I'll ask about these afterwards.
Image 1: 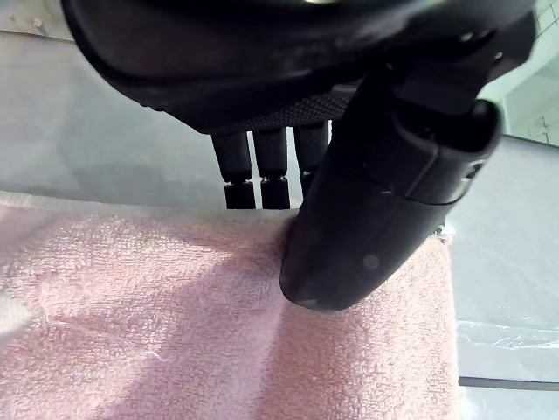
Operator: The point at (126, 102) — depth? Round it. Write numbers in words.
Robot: twenty-two centimetres
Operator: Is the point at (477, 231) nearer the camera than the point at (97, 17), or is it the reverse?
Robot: the point at (97, 17)
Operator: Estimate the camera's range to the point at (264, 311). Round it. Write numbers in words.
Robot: ten centimetres
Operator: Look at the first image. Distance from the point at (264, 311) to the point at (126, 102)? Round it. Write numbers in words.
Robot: twenty-two centimetres
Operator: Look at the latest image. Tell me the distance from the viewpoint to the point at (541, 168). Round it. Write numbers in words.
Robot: thirty-one centimetres
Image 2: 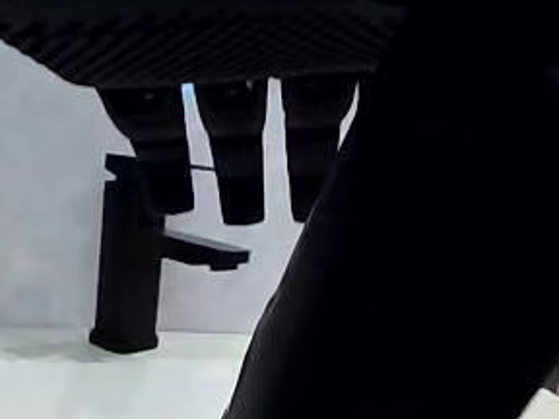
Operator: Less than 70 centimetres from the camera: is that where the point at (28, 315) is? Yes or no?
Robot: yes
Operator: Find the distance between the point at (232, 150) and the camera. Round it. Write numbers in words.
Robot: seventeen centimetres
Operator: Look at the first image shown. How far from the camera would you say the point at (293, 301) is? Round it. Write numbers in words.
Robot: nine centimetres
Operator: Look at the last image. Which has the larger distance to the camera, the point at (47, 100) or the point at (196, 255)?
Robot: the point at (47, 100)
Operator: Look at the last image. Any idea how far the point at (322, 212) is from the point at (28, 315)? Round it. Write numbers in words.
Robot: fifty-seven centimetres
